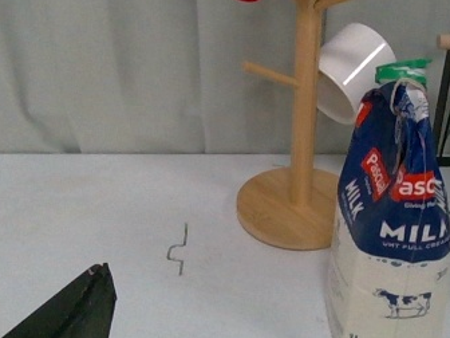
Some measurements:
Left of the end effector or right of it, where's the milk at (389, 230)?
Right.
Tell me the along-axis distance from the gripper's tips to the milk at (389, 230).
17.5 cm.
